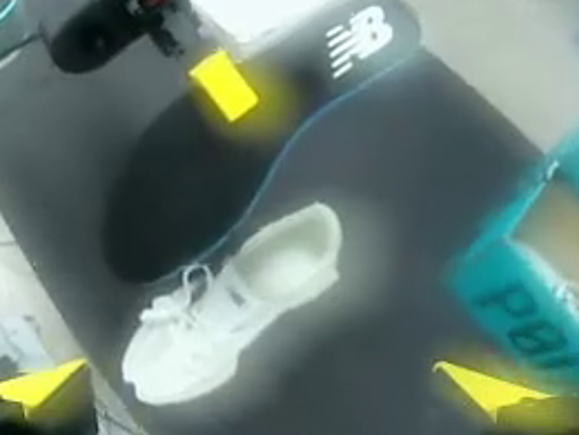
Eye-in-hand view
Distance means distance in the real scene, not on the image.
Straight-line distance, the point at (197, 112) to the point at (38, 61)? approx. 0.546 m
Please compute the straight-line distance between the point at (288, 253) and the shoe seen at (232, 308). approx. 0.133 m
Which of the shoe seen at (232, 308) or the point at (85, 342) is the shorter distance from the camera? the shoe seen at (232, 308)
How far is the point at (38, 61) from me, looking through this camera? approx. 0.659 m
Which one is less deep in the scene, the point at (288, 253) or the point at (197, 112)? the point at (197, 112)
